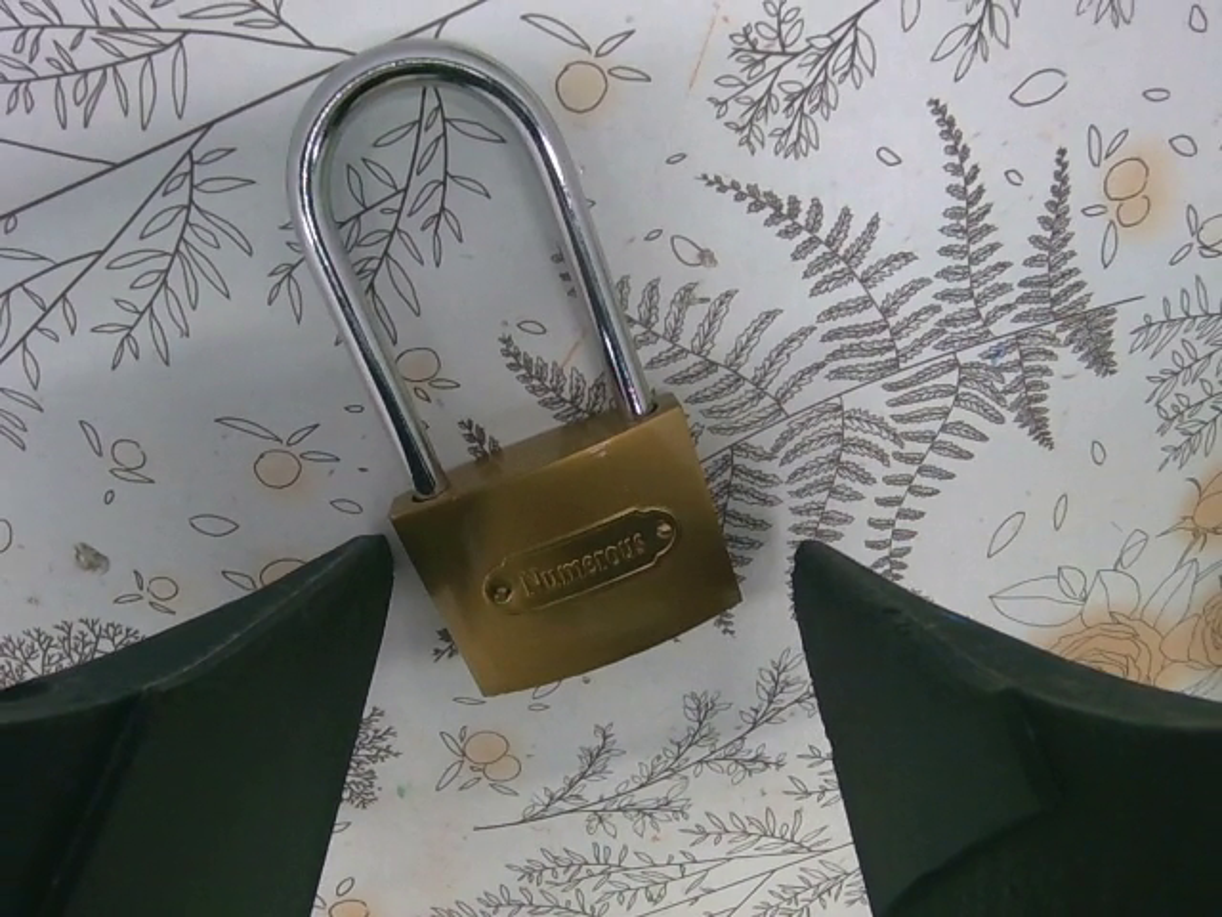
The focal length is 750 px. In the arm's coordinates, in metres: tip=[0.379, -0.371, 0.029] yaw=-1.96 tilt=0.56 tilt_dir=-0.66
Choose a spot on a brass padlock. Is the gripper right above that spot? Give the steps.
Brass padlock: pixel (566, 553)
Going straight down, the gripper lands at: (589, 556)
Offset right in the picture ~ -0.005 m
Offset up in the picture ~ 0.005 m
Picture right, in the arm's axes = (cos(yaw), sin(yaw)) = (cos(-1.96), sin(-1.96)) = (-0.379, -0.925)
Picture up, in the arm's axes = (-sin(yaw), cos(yaw)) = (0.925, -0.379)
Move = offset right * picture right + offset up * picture up = -0.005 * (-0.379, -0.925) + 0.005 * (0.925, -0.379) = (0.007, 0.003) m
Target = tip + move = (0.379, -0.371) + (0.007, 0.003) = (0.386, -0.368) m
Distance to move = sqrt(0.007**2 + 0.003**2) = 0.008 m
Lined up (within 0.02 m)? 0.008 < 0.02, so yes
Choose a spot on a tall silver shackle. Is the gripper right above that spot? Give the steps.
Tall silver shackle: pixel (401, 62)
Going straight down, the gripper lands at: (589, 556)
Offset right in the picture ~ -0.030 m
Offset up in the picture ~ 0.088 m
Picture right, in the arm's axes = (cos(yaw), sin(yaw)) = (cos(-1.96), sin(-1.96)) = (-0.379, -0.925)
Picture up, in the arm's axes = (-sin(yaw), cos(yaw)) = (0.925, -0.379)
Move = offset right * picture right + offset up * picture up = -0.030 * (-0.379, -0.925) + 0.088 * (0.925, -0.379) = (0.093, -0.006) m
Target = tip + move = (0.379, -0.371) + (0.093, -0.006) = (0.472, -0.377) m
Distance to move = sqrt(0.093**2 + (-0.006)**2) = 0.093 m
Lined up (within 0.02 m)? 0.093 >= 0.02, so no
